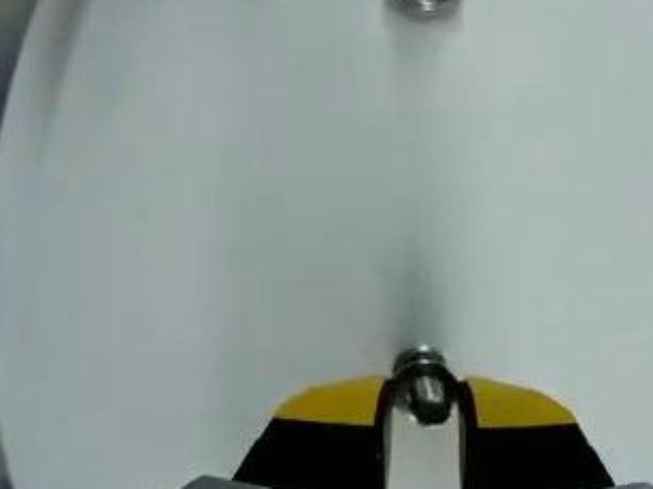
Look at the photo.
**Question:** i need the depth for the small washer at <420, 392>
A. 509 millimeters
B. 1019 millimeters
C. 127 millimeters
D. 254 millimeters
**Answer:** C

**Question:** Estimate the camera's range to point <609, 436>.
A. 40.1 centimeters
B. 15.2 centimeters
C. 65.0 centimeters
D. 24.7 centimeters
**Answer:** B

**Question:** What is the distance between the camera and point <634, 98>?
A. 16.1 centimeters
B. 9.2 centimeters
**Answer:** A

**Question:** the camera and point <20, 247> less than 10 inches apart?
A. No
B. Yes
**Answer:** B

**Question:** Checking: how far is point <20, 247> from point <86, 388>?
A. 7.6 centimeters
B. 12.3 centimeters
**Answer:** A

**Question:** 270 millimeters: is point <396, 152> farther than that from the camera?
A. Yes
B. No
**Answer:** B

